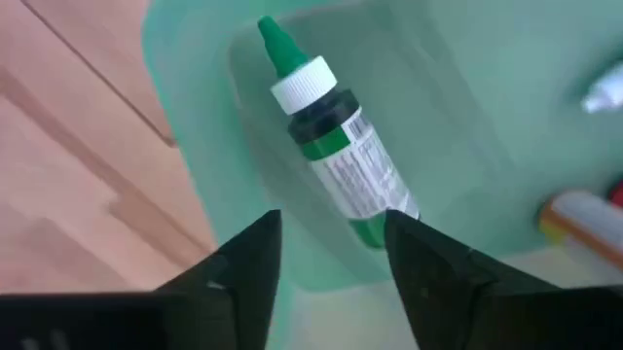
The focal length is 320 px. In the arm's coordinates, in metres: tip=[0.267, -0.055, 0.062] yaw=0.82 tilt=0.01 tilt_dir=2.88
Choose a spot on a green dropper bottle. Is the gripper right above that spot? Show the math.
Green dropper bottle: at (331, 136)
Going straight down, the gripper lands at: (329, 161)
Error right in the image ≈ -0.002 m
Error up in the image ≈ 0.026 m
Image right, in the arm's axes = (cos(yaw), sin(yaw)) = (cos(0.82), sin(0.82)) = (0.682, 0.731)
Image up, in the arm's axes = (-sin(yaw), cos(yaw)) = (-0.731, 0.682)
Move = error right × image right + error up × image up = -0.002 × (0.682, 0.731) + 0.026 × (-0.731, 0.682) = (-0.020, 0.016) m
Goal = tip + move = (0.267, -0.055) + (-0.020, 0.016) = (0.247, -0.039) m
Distance to move = √((-0.020)² + 0.016²) = 0.026 m
Lined up (within 0.02 m)? 0.026 ≥ 0.02, so no
